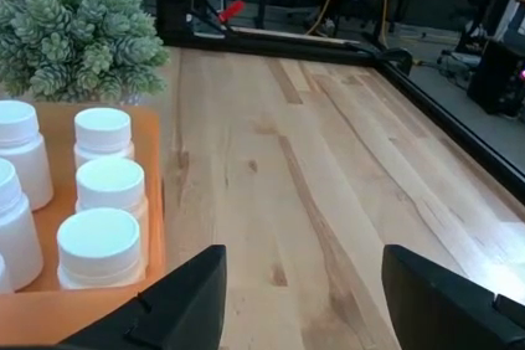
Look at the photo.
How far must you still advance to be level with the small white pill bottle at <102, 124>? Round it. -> 14 centimeters
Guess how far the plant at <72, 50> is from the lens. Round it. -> 31 centimeters
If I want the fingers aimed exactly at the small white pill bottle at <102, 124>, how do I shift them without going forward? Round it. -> left 11 centimeters, up 1 centimeter
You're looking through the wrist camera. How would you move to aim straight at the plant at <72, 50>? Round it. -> left 17 centimeters, up 5 centimeters
